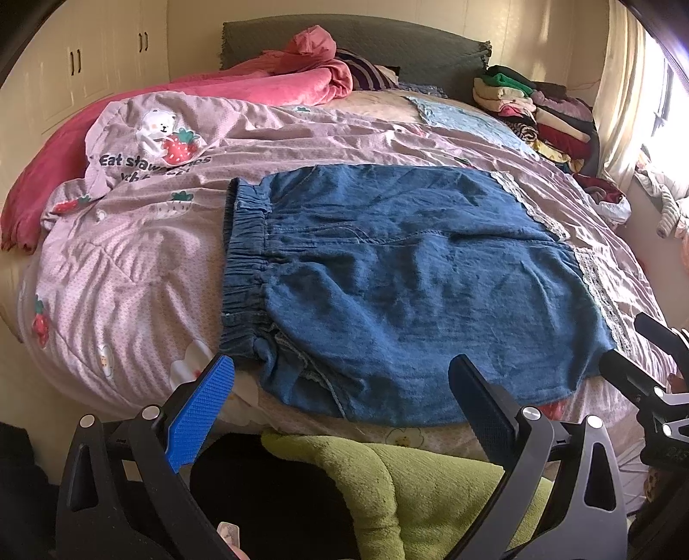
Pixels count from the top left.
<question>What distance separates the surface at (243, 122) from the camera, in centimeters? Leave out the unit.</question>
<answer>44.9</answer>
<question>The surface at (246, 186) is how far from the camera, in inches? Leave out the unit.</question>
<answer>10.5</answer>
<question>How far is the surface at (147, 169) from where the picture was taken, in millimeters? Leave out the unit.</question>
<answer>326</answer>
